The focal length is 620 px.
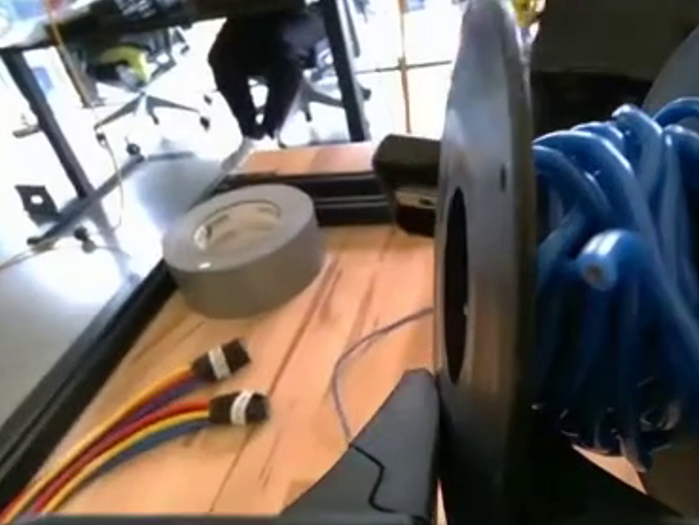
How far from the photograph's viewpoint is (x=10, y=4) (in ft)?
7.683

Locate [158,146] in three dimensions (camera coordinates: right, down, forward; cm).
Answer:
(-103.2, -62.1, 339.0)

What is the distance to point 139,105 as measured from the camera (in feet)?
11.448

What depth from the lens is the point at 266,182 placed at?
26.81 inches

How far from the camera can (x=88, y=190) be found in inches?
115.43

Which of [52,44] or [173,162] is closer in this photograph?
[52,44]

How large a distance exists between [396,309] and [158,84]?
338.8cm

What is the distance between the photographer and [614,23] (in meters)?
0.193

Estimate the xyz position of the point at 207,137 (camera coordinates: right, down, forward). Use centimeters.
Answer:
(-75.9, -66.7, 336.2)

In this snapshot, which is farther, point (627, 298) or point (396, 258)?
point (396, 258)

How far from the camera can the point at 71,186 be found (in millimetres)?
3029

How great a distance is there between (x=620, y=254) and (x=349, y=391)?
1.143 feet

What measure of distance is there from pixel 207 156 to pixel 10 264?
40.86 inches

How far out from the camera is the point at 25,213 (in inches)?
118.30

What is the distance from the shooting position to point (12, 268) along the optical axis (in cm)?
253.7

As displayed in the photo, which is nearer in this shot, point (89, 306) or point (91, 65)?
point (89, 306)

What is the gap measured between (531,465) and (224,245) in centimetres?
49.0

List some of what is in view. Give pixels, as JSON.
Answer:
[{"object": "black spool", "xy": [487, 292]}]
